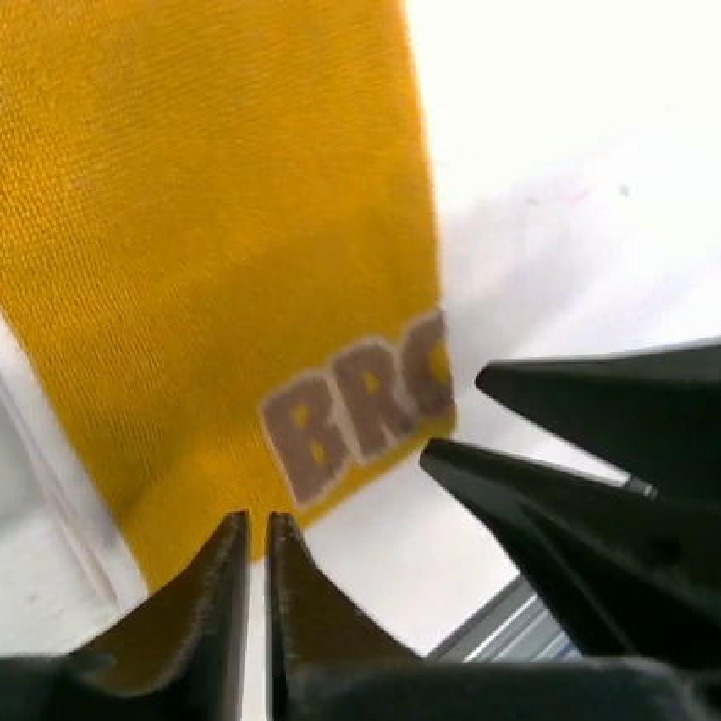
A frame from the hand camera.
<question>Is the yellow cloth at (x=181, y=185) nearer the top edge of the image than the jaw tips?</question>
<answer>Yes.</answer>
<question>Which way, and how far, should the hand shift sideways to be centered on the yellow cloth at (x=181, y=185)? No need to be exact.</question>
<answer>It comes to 18 millimetres to the left.</answer>
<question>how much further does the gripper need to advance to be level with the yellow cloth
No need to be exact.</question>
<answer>60 millimetres along the approach axis.</answer>
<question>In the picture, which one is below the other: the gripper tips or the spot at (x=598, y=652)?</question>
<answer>In the picture, the spot at (x=598, y=652) is below the gripper tips.</answer>
